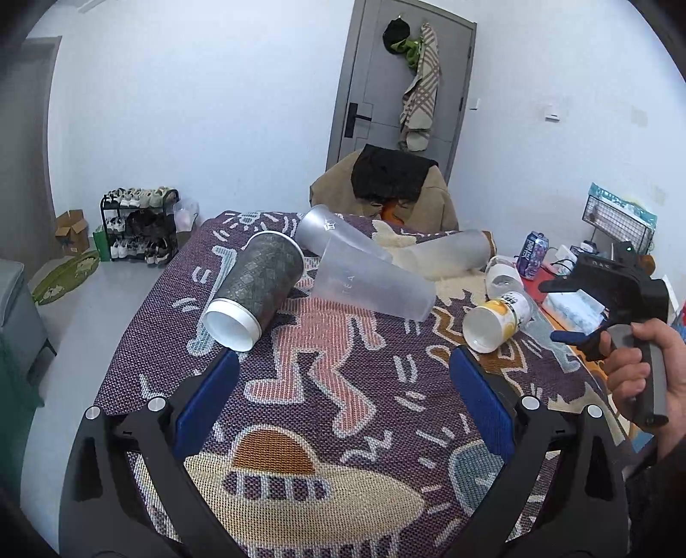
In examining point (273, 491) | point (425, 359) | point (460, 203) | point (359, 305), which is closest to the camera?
point (273, 491)

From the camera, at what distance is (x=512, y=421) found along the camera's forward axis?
6.0 centimetres

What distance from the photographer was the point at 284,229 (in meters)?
0.498

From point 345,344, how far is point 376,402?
0.085 meters

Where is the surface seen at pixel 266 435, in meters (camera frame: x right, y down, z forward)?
(-0.066, 0.139, 0.192)

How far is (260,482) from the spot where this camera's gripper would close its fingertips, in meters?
0.147

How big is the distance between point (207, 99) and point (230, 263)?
61.40 inches

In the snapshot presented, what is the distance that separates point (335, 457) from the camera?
18.6 centimetres

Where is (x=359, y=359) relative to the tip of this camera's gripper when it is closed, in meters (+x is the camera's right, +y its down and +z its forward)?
(0.019, 0.060, 0.159)

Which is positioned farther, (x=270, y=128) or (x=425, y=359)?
(x=270, y=128)

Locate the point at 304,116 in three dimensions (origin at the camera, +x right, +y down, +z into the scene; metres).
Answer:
(-0.244, -1.005, 1.447)

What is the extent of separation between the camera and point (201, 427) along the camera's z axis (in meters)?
0.070

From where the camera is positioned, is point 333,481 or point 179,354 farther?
point 179,354

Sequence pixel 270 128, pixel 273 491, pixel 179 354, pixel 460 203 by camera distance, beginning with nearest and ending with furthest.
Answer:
pixel 273 491 → pixel 179 354 → pixel 270 128 → pixel 460 203

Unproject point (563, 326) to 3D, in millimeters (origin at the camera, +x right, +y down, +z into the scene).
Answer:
(457, 106, 397)

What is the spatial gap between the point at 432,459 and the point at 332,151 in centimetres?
172.6

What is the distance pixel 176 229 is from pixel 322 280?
1.680m

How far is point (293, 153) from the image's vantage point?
156.9 cm

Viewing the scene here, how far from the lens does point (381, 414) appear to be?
229mm

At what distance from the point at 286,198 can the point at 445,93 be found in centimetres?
135.7

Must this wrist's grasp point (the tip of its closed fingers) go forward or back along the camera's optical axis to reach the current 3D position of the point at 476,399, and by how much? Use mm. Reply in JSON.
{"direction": "back", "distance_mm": 47}

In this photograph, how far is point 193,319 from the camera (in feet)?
0.930

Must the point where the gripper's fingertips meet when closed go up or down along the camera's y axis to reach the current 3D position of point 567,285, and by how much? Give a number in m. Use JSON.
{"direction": "up", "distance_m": 0.024}

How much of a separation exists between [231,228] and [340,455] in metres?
0.417

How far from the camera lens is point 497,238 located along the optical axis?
1.299 m

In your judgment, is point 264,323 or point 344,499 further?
point 264,323

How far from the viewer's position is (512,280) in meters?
0.392
